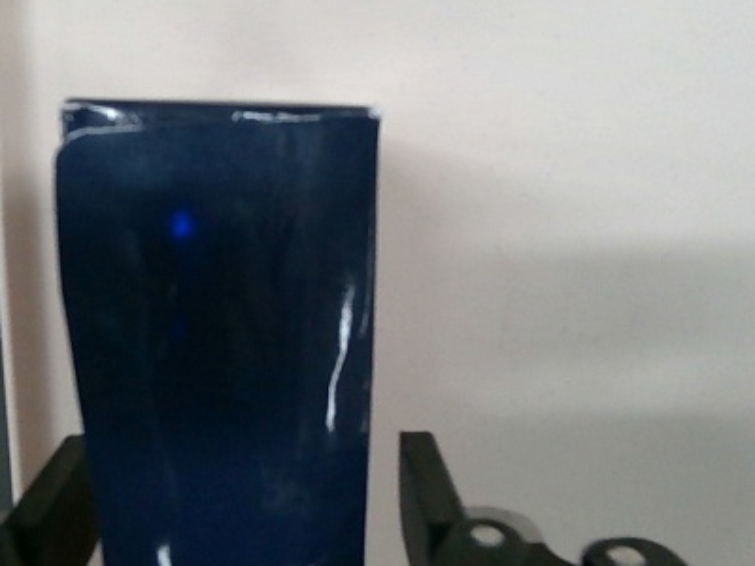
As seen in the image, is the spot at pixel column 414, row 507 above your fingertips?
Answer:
no
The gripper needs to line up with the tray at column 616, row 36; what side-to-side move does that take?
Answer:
right: 9.8 cm
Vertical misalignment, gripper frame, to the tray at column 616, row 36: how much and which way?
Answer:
up: 9.4 cm
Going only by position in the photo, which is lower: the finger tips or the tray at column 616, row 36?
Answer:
the finger tips
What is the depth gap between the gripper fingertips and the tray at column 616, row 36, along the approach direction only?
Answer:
approx. 4.7 cm
